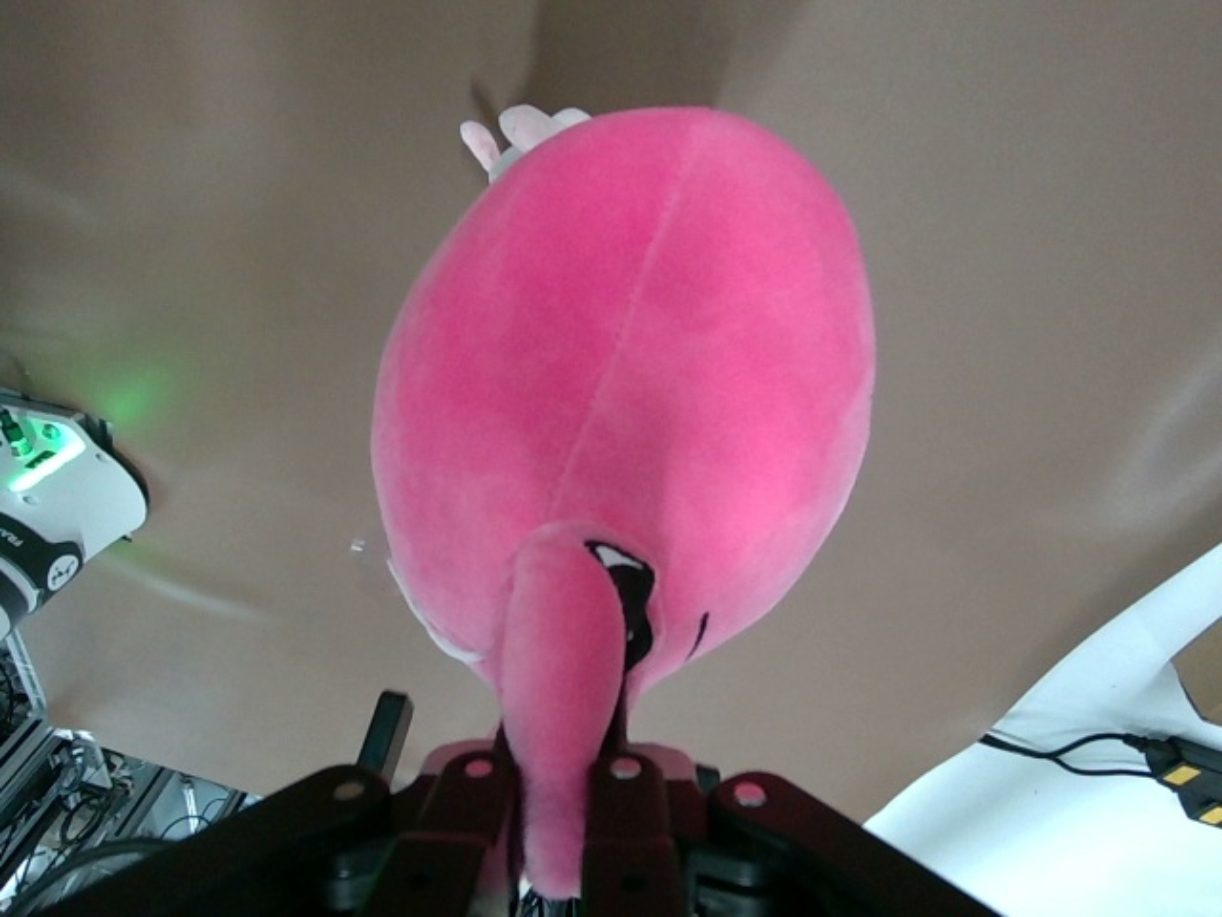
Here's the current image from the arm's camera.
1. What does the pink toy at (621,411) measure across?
Close to 126 mm.
